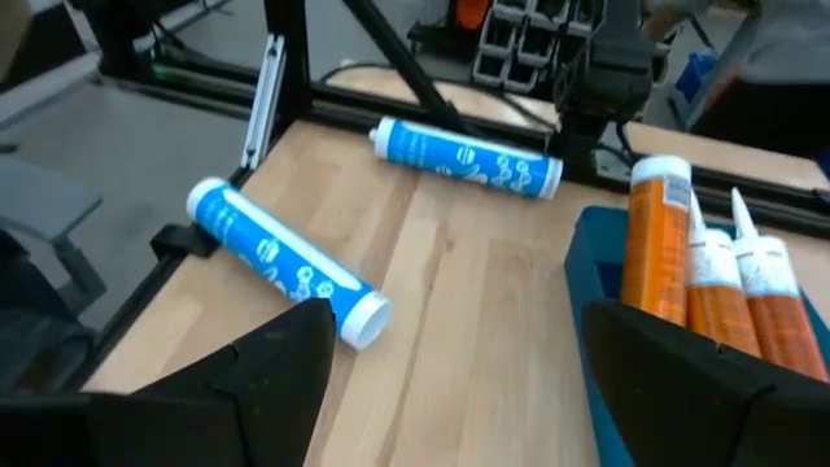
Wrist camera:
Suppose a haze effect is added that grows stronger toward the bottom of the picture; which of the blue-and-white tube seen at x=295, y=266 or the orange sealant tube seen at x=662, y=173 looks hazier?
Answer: the blue-and-white tube
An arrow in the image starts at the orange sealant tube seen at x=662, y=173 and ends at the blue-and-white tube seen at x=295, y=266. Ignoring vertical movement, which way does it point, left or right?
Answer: left
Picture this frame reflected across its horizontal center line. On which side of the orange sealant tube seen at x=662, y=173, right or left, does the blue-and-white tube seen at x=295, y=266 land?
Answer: left
